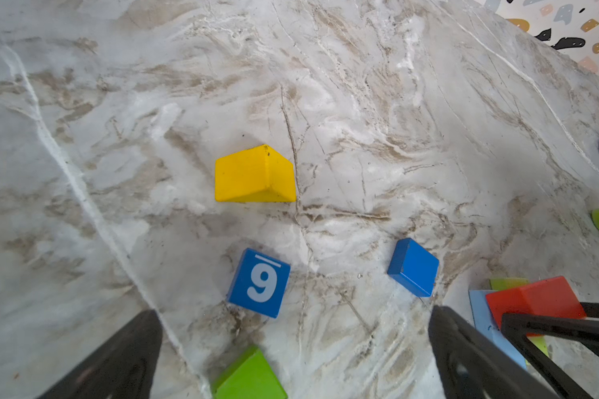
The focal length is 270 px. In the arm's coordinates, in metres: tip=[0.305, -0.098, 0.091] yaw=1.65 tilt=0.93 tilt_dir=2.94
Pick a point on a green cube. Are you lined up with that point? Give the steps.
Green cube: pixel (247, 382)
Going straight down, the gripper lands at: (245, 318)
Gap right in the image ≈ 0.001 m
Gap up in the image ≈ -0.028 m
Image right, in the arm's axes = (cos(yaw), sin(yaw)) = (cos(1.65), sin(1.65)) = (-0.079, 0.997)
Image up, in the arm's axes = (-sin(yaw), cos(yaw)) = (-0.997, -0.079)
Move = gap right · image right + gap up · image up = 0.001 · (-0.079, 0.997) + (-0.028) · (-0.997, -0.079) = (0.028, 0.003) m
Goal = tip + move = (0.305, -0.098) + (0.028, 0.003) = (0.333, -0.095) m
Distance to move = √(0.028² + 0.003²) = 0.028 m
Lined up (within 0.02 m)? 0.028 ≥ 0.02, so no
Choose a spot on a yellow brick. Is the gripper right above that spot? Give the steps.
Yellow brick: pixel (255, 173)
Going straight down, the gripper lands at: (245, 318)
Gap right in the image ≈ -0.005 m (measured in the arm's xy plane; from this camera angle, the point appears right of the landing spot)
Gap up in the image ≈ 0.078 m
Image right, in the arm's axes = (cos(yaw), sin(yaw)) = (cos(1.65), sin(1.65)) = (-0.079, 0.997)
Image up, in the arm's axes = (-sin(yaw), cos(yaw)) = (-0.997, -0.079)
Move = gap right · image right + gap up · image up = -0.005 · (-0.079, 0.997) + 0.078 · (-0.997, -0.079) = (-0.077, -0.011) m
Goal = tip + move = (0.305, -0.098) + (-0.077, -0.011) = (0.228, -0.109) m
Distance to move = √((-0.077)² + (-0.011)²) = 0.078 m
Lined up (within 0.02 m)? 0.078 ≥ 0.02, so no
